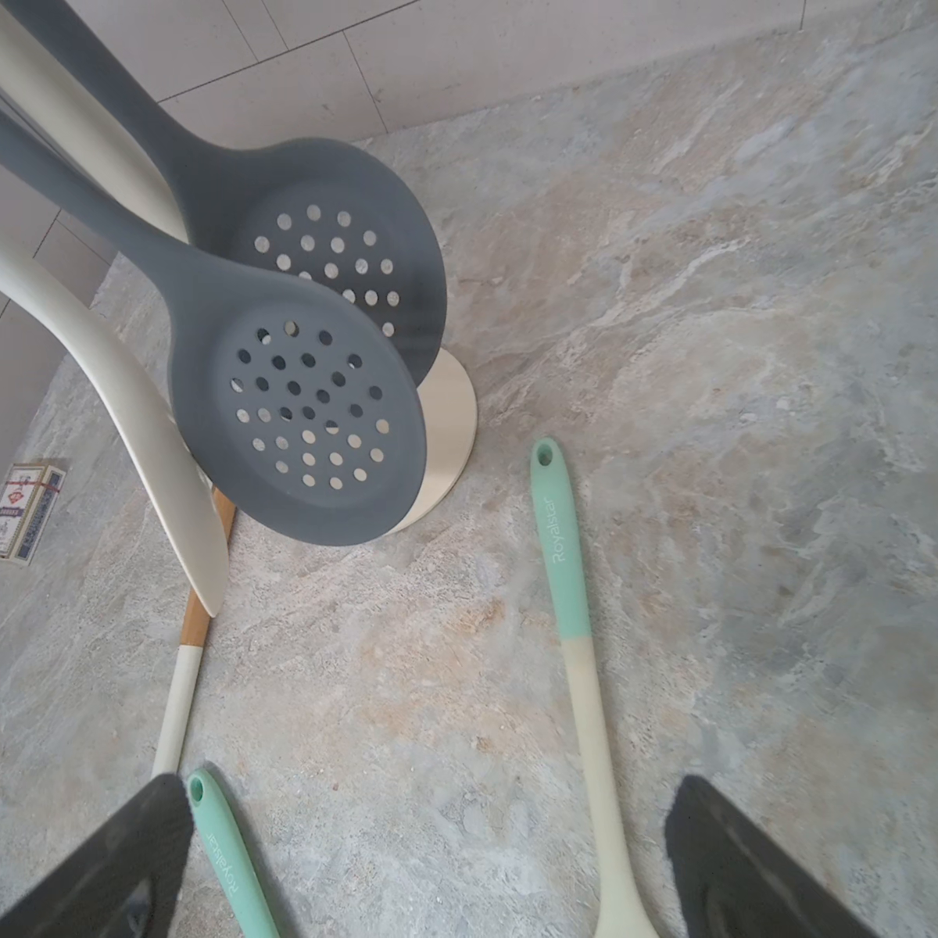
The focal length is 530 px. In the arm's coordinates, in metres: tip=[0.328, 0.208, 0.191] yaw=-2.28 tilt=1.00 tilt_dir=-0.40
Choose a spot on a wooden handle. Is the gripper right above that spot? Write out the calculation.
Wooden handle: pixel (195, 639)
Spot straight below the gripper: (589, 791)
Offset right in the image ≈ -0.250 m
Offset up in the image ≈ 0.082 m
Image right, in the arm's axes = (cos(yaw), sin(yaw)) = (cos(-2.28), sin(-2.28)) = (-0.651, -0.759)
Image up, in the arm's axes = (-sin(yaw), cos(yaw)) = (0.759, -0.651)
Move = offset right * image right + offset up * image up = -0.250 * (-0.651, -0.759) + 0.082 * (0.759, -0.651) = (0.225, 0.136) m
Goal = tip + move = (0.328, 0.208) + (0.225, 0.136) = (0.553, 0.344) m
Distance to move = sqrt(0.225^2 + 0.136^2) = 0.263 m
Lined up (within 0.02 m)? 0.263 >= 0.02, so no
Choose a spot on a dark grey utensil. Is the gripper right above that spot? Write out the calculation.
Dark grey utensil: pixel (294, 392)
Spot straight below the gripper: (589, 791)
Offset right in the image ≈ -0.066 m
Offset up in the image ≈ 0.121 m
Image right, in the arm's axes = (cos(yaw), sin(yaw)) = (cos(-2.28), sin(-2.28)) = (-0.651, -0.759)
Image up, in the arm's axes = (-sin(yaw), cos(yaw)) = (0.759, -0.651)
Move = offset right * image right + offset up * image up = -0.066 * (-0.651, -0.759) + 0.121 * (0.759, -0.651) = (0.135, -0.029) m
Goal = tip + move = (0.328, 0.208) + (0.135, -0.029) = (0.463, 0.179) m
Distance to move = sqrt(0.135^2 + (-0.029)^2) = 0.138 m
Lined up (within 0.02 m)? 0.138 >= 0.02, so no
